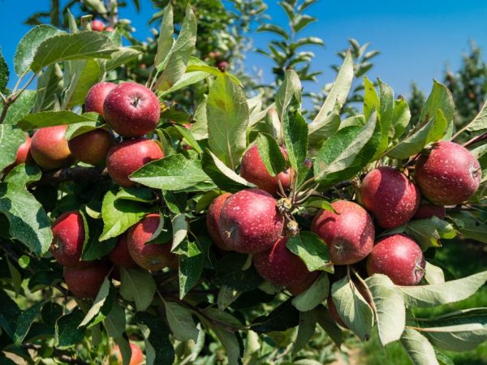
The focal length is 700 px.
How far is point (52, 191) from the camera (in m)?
1.012
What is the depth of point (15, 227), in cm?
81.1
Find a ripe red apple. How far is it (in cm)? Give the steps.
Position in the image: (447, 173)
Edges: (415, 169), (480, 178)
Size in pixels = √((480 - 415)² + (178 - 169)²) = 66 px
Physical size ≈ 7.2 cm
Distance from the camera = focal length × physical size / size in pixels = 700 × 7.2 / 66 = 76.4 cm
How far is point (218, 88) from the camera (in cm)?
77.9
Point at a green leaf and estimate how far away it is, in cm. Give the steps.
Position in the image: (226, 120)
Edges: (224, 74), (232, 168)
Size in pixels = √((232 - 224)² + (168 - 74)²) = 94 px
Physical size ≈ 10.8 cm
Distance from the camera = focal length × physical size / size in pixels = 700 × 10.8 / 94 = 80.4 cm
